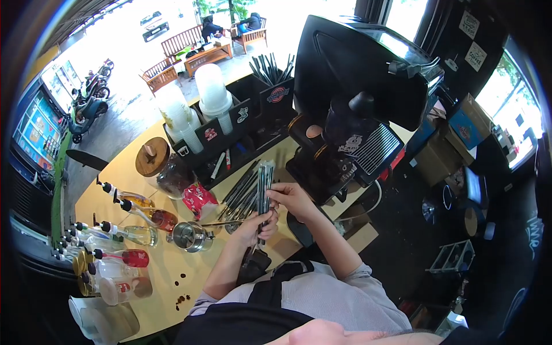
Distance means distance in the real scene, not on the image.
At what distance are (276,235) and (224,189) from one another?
23.5cm

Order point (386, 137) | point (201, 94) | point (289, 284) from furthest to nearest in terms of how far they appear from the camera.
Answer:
point (386, 137) → point (201, 94) → point (289, 284)

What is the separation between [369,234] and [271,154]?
106.1 centimetres

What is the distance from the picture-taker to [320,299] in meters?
0.243

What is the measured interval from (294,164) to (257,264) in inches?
13.91

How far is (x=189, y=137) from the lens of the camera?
414 millimetres

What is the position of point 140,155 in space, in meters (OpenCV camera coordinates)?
(-0.410, -0.065, 0.399)

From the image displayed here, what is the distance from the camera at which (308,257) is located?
2.100ft

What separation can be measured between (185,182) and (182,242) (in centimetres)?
20.2

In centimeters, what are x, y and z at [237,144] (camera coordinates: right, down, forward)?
(-15.9, -12.9, 64.8)

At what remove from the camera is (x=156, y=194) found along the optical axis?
1.876 ft

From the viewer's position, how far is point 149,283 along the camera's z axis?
1.418 ft

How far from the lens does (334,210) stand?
0.584m

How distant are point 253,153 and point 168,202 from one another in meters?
0.370

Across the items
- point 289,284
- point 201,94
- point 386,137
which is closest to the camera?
point 289,284

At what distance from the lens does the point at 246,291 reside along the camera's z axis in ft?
0.959

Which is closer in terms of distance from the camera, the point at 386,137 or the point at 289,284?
the point at 289,284

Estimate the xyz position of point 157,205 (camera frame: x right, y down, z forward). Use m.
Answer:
(-0.469, 0.104, 0.553)

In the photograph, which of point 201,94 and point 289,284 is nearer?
point 289,284

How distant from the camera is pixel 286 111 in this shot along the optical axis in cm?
67.2

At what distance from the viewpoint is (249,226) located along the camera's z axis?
15.52 inches

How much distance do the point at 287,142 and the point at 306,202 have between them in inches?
13.65

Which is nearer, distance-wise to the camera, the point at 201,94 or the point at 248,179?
the point at 201,94
